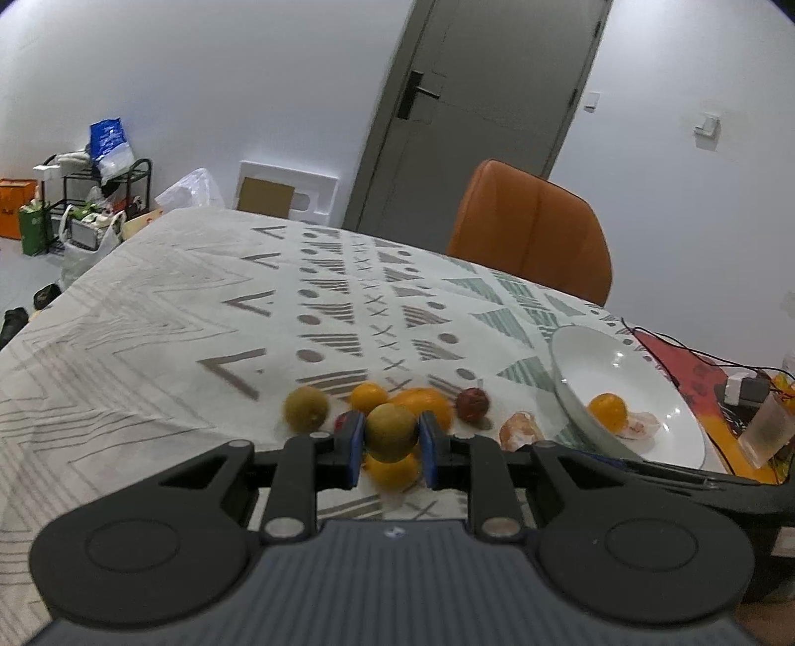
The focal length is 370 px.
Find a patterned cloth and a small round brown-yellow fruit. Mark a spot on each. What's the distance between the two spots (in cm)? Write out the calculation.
Patterned cloth: at (178, 348), depth ~ 21.8 cm
Small round brown-yellow fruit: at (304, 404), depth ~ 20.0 cm
Difference in the image plane ~ 10.0 cm
Depth difference = 21.8 - 20.0 = 1.8 cm
Total distance = sqrt(difference in the image plane**2 + depth difference**2) = sqrt(10.0**2 + 1.8**2) = 10.2 cm
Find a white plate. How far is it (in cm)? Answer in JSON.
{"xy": [592, 364], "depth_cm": 36.6}
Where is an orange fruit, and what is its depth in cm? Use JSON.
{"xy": [605, 407], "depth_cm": 26.3}
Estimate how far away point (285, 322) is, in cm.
27.8
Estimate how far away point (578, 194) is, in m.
1.398
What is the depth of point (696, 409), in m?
0.415
